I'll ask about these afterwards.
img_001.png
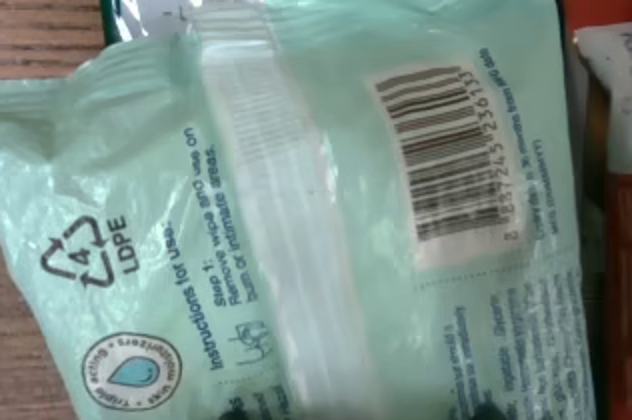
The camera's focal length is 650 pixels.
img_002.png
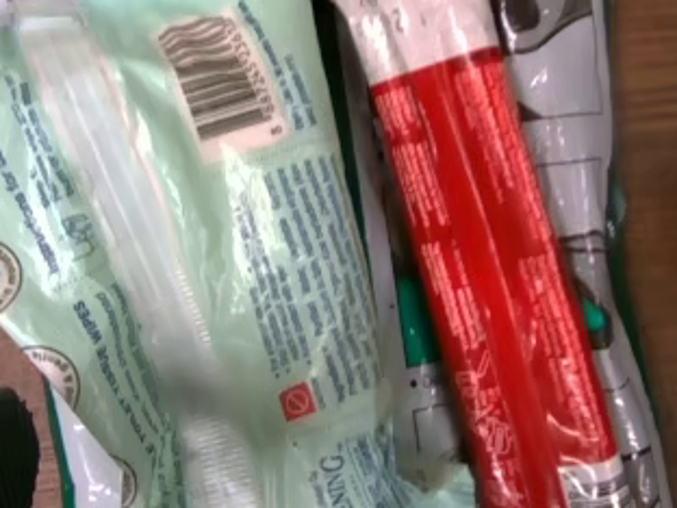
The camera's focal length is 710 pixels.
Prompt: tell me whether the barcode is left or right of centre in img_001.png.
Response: Right.

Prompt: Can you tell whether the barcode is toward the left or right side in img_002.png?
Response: Left.

